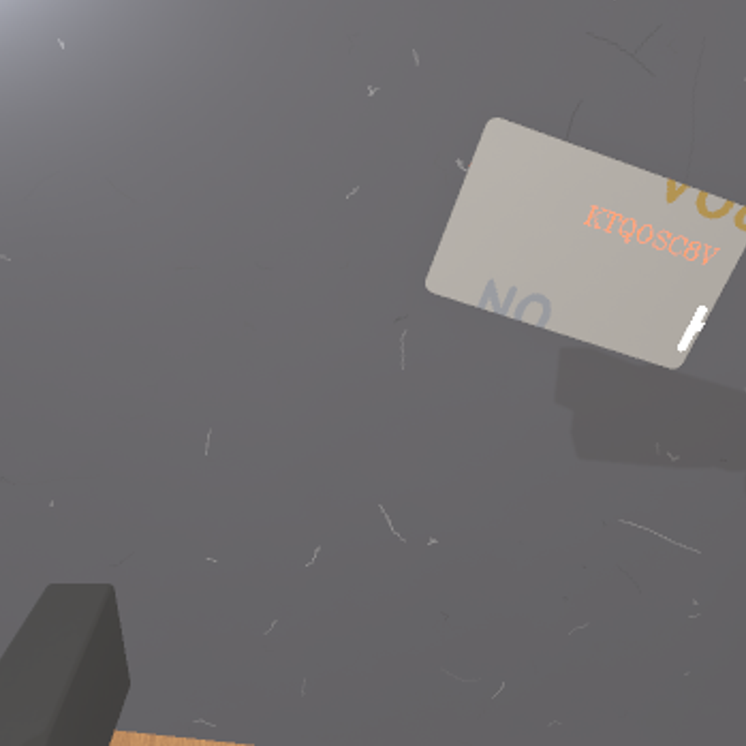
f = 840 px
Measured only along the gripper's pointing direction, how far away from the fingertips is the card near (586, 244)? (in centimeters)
15.0
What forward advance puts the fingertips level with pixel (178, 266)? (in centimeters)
14.8
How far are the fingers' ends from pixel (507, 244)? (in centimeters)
15.2
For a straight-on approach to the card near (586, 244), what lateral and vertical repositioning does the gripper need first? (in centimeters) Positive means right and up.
4.9, 0.3
